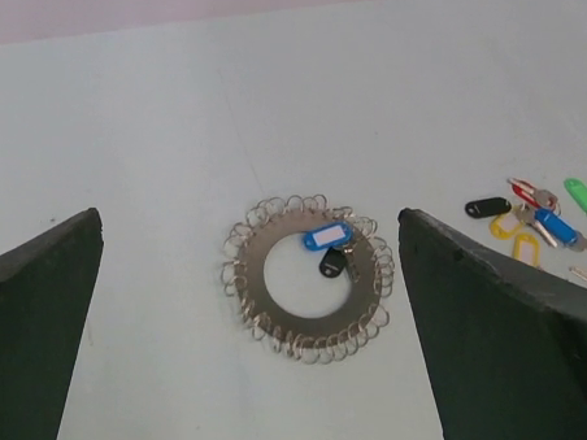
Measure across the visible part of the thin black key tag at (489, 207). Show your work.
True span ~ 4.9 cm
Edge pixels: (465, 211), (509, 204)
Span in pixels = sqrt((509 - 465)**2 + (211 - 204)**2) = 45 px
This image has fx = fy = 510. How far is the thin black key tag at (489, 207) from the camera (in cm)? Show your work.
Distance = focal length * true span / span in pixels = 510 * 4.9 / 45 = 55.5 cm
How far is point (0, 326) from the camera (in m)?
0.091
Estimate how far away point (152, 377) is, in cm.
42.1
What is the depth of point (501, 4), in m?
0.748
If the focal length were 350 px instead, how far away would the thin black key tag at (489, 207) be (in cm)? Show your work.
Distance = focal length * true span / span in pixels = 350 * 4.9 / 45 = 38.1 cm
